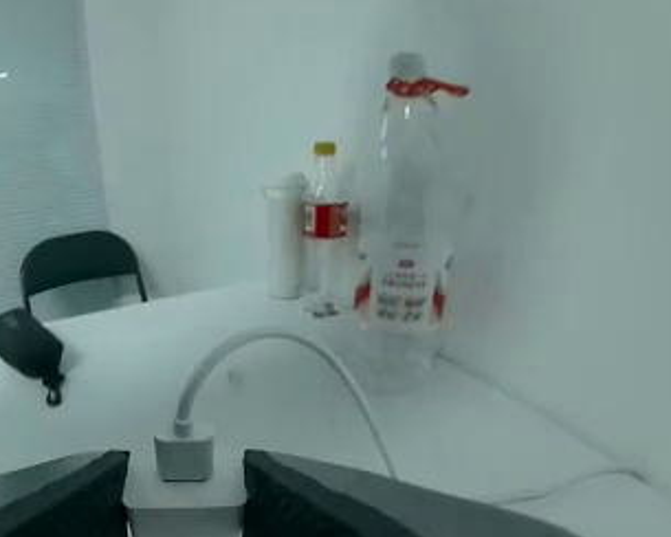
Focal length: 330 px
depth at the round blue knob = can't see any round blue knob
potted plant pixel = not in this picture
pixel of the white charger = (183, 509)
